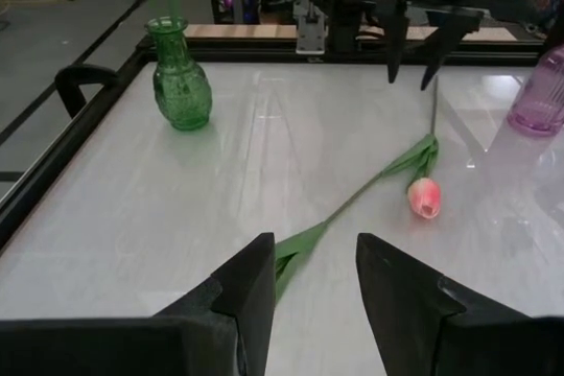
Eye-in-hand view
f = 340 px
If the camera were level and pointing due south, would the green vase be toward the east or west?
East
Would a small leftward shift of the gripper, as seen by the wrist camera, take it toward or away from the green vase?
Toward
